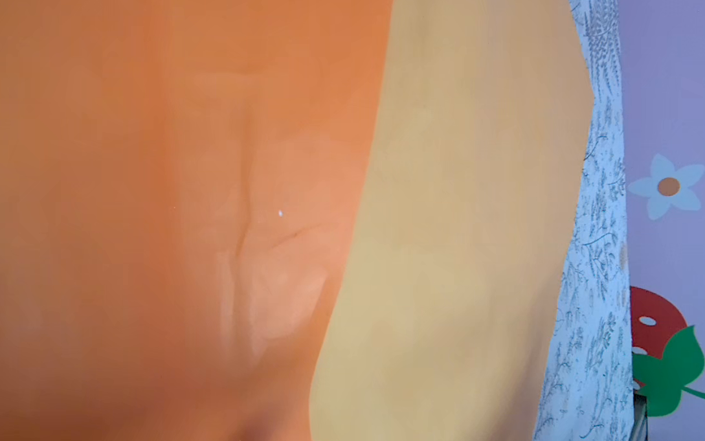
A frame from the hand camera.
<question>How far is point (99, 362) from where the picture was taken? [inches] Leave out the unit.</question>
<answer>3</answer>
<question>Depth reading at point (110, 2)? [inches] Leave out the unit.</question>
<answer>3</answer>
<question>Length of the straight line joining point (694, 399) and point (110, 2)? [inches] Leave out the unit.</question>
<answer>26</answer>
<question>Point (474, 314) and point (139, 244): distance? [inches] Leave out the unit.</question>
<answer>6</answer>
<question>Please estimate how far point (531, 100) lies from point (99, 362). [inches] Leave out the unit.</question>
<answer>10</answer>
